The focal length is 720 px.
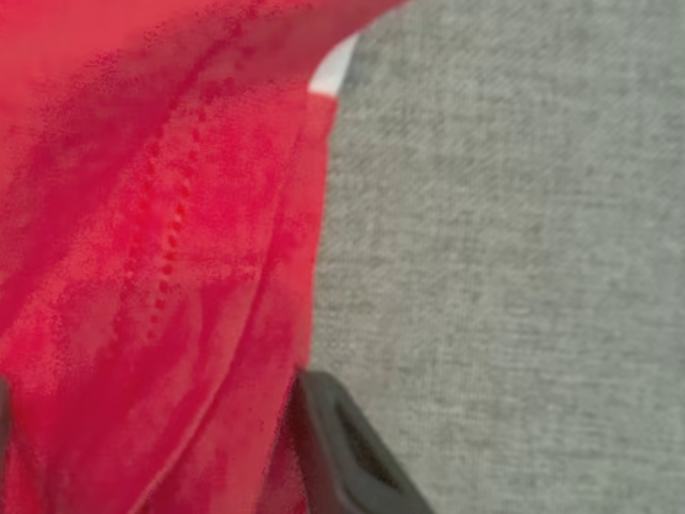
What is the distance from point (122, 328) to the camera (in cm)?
9.0

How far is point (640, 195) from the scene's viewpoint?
0.120 metres

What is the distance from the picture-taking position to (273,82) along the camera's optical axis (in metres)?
0.101

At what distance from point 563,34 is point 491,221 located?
0.030 m

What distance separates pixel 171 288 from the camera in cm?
9.3

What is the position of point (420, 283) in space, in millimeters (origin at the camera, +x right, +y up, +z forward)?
(10, -4, 109)

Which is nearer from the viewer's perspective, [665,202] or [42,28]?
[42,28]

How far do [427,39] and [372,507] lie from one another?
0.220ft

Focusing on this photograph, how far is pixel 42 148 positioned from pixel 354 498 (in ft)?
0.188

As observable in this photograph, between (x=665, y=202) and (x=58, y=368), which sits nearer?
(x=58, y=368)

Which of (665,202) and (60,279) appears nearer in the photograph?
(60,279)

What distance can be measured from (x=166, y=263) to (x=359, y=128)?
35 mm

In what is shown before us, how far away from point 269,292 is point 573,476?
0.051 meters

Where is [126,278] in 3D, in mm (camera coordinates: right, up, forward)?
(-27, -2, 91)

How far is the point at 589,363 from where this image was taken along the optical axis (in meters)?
0.115

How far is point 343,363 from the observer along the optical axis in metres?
0.104

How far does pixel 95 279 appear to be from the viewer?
0.090m

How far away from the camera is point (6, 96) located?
8.4 centimetres

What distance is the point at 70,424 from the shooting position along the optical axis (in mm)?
87

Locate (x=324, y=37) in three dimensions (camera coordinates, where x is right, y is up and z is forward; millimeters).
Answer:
(-3, 29, 103)
